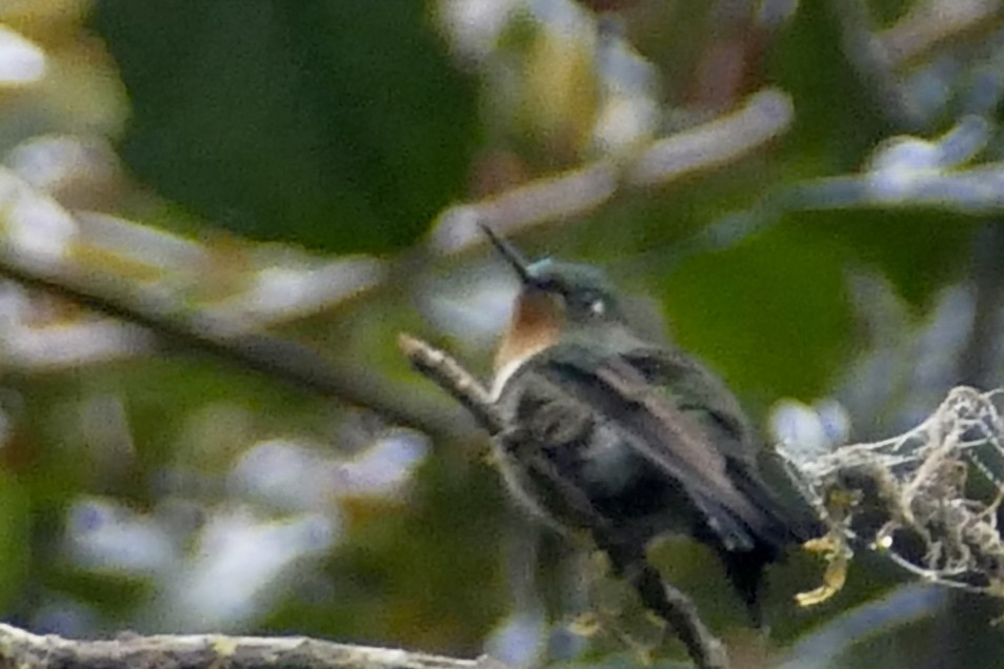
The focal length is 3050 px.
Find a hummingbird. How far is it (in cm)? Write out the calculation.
Pixel: (630, 432)
Edge pixels: (482, 228), (770, 562)
Apparent size = sqrt((770 - 482)^2 + (562 - 228)^2) = 441 px
True size ≈ 8.3 cm
Depth = focal length * true size / apparent size = 3050 * 8.3 / 441 = 57.4 cm
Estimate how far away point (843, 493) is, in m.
0.429
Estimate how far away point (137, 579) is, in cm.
66.2
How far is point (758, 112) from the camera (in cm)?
65.1
